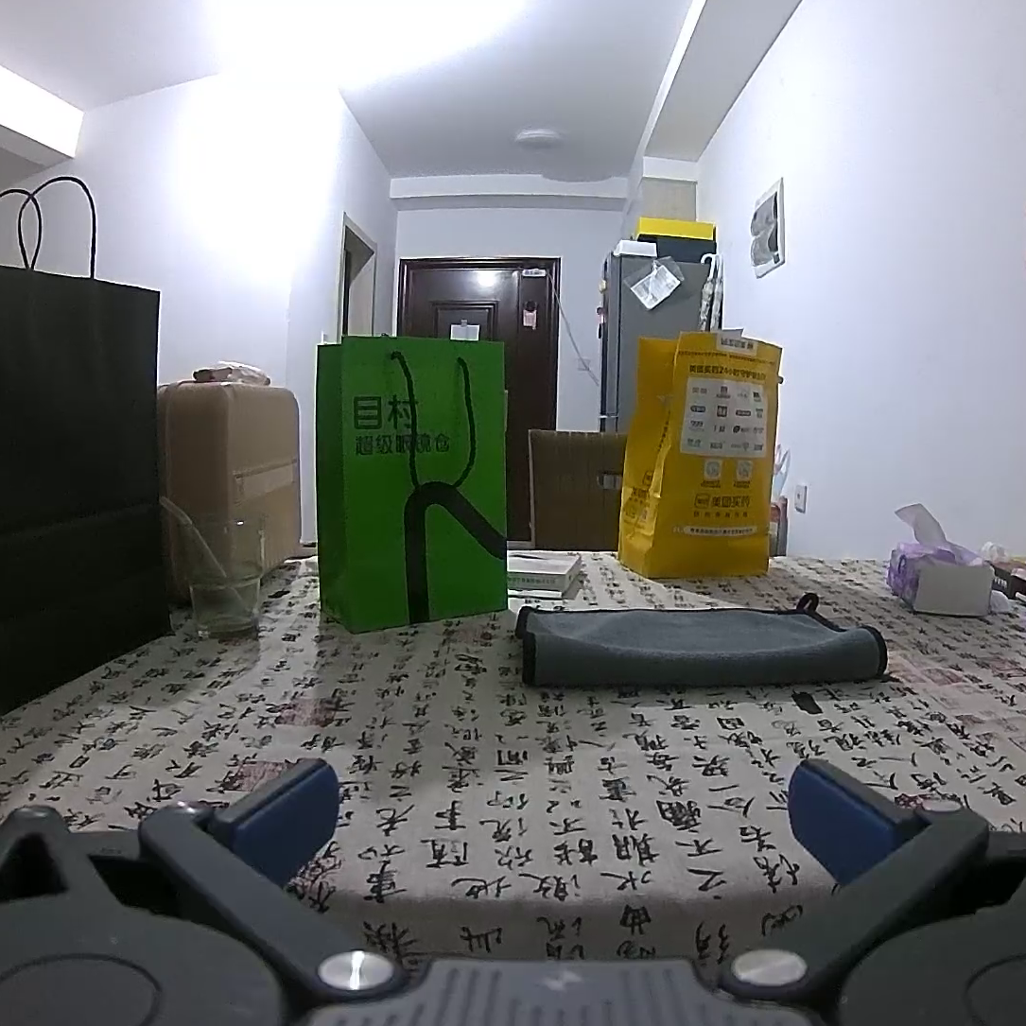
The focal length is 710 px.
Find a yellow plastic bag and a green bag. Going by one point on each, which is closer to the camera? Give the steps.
Yellow plastic bag: pixel (698, 471), depth ≈ 84.1 cm
Green bag: pixel (408, 411), depth ≈ 62.1 cm
Compare the depths: 62.1 < 84.1
Closer to the camera: green bag
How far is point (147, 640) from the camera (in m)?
0.565
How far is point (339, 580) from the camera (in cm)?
63.9
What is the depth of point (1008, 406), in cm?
112.5
